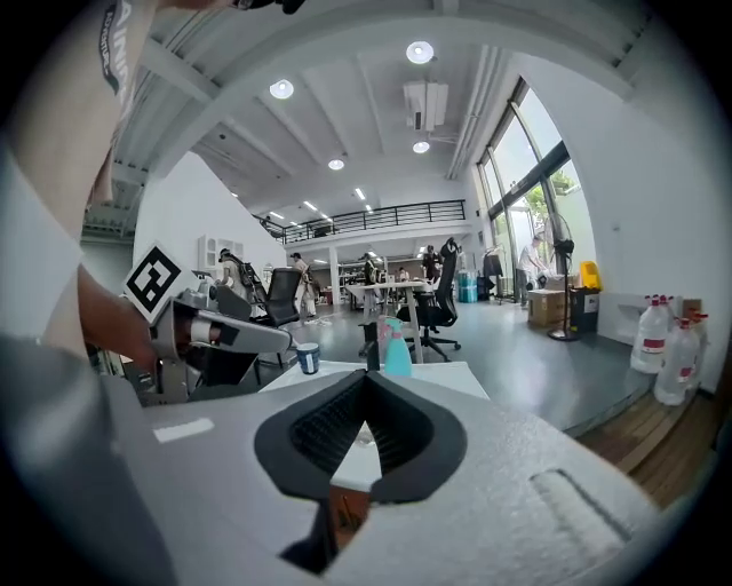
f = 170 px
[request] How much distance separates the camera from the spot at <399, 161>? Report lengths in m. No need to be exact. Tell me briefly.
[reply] Looks like 5.6 metres.
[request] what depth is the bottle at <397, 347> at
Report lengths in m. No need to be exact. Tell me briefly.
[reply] Maybe 0.5 metres.
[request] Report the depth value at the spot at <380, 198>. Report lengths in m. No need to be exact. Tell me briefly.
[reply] The camera is 6.1 metres from the spot at <380, 198>.
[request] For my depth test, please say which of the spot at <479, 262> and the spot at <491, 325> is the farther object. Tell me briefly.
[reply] The spot at <479, 262> is deeper.
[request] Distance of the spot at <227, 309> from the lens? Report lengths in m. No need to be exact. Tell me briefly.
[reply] 1.0 metres, roughly.
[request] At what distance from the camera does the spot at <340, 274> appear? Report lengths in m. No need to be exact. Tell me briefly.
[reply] About 6.6 metres from the camera.
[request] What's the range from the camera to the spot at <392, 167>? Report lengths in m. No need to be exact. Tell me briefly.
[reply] Its depth is about 5.7 metres.
